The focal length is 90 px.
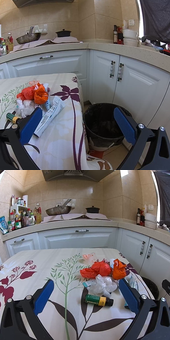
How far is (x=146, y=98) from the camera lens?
37.9 centimetres

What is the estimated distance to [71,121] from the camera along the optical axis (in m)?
0.21

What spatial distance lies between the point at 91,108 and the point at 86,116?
0.07 m

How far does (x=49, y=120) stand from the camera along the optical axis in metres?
0.19

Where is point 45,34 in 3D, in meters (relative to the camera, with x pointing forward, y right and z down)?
(1.026, -0.561, -0.735)

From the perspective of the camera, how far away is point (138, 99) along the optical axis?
43.3 centimetres

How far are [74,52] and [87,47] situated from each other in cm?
13.8

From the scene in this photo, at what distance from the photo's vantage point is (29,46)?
2.058 feet

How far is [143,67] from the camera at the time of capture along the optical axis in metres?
0.37

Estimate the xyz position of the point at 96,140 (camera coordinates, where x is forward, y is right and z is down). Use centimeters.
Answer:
(34.4, 5.7, 26.1)

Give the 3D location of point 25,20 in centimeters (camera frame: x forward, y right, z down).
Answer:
(77.8, -84.4, -94.2)

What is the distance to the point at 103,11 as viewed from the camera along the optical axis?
2.428 ft

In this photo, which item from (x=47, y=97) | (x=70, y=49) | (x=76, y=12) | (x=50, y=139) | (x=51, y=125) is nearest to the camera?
(x=50, y=139)

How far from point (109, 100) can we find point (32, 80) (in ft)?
1.95

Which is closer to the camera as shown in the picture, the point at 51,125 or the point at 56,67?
the point at 51,125

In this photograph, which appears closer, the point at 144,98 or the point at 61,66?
the point at 144,98

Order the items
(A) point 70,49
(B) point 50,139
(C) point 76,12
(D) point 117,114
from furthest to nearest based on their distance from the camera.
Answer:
(C) point 76,12
(A) point 70,49
(B) point 50,139
(D) point 117,114

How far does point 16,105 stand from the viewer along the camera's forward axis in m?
0.23

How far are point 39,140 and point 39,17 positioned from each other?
1.44 metres

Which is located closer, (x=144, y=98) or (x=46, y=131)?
(x=46, y=131)

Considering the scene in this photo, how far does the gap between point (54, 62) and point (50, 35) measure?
0.65 m

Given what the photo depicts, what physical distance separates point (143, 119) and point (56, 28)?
1454mm

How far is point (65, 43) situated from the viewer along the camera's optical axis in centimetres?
69.4
